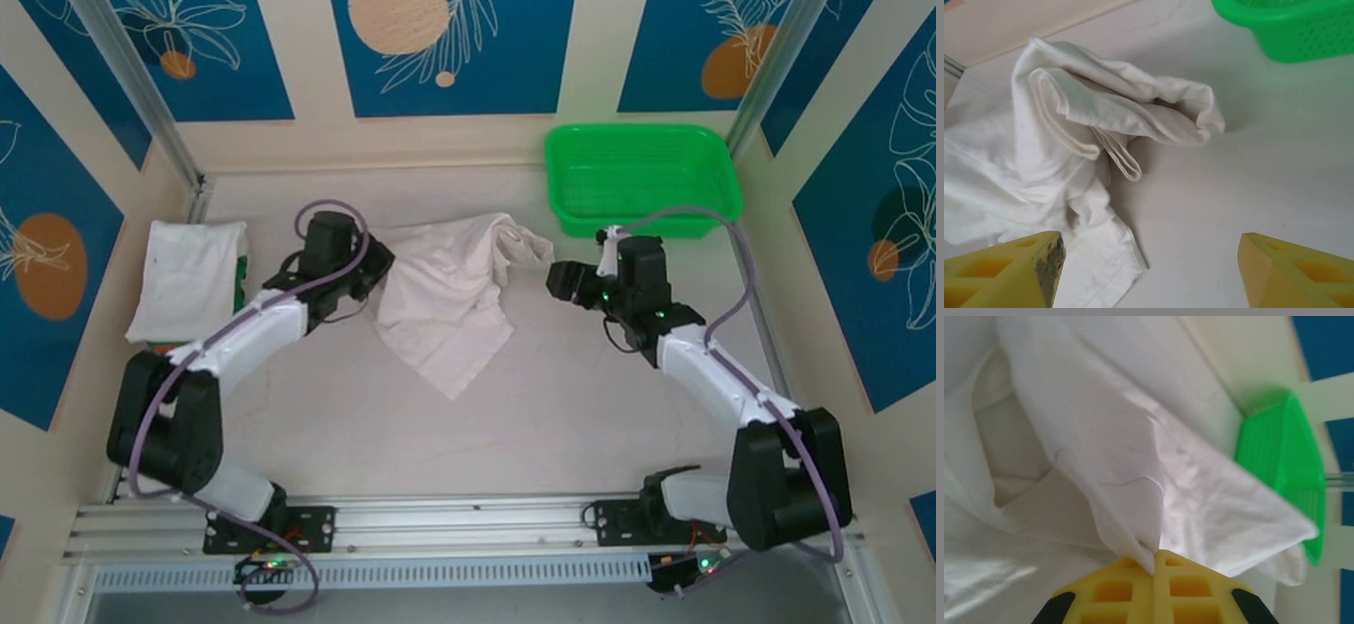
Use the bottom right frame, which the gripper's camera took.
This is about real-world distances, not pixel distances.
dist the spot at [1109, 354] to the spot at [1314, 403]: 16.7 inches
more distant of the spot at [1035, 558] / the spot at [1314, 403]: the spot at [1314, 403]
camera range to the spot at [952, 466]: 6.8 inches
the spot at [1314, 494] distance from lens: 26.7 inches
the spot at [1109, 354] camera distance: 10.9 inches
viewer distance to the spot at [1289, 611]: 25.5 inches
the spot at [1338, 444] range from camera: 23.0 inches
estimated 3D distance, the spot at [1338, 444] to the spot at [1314, 494]: 6.2 inches
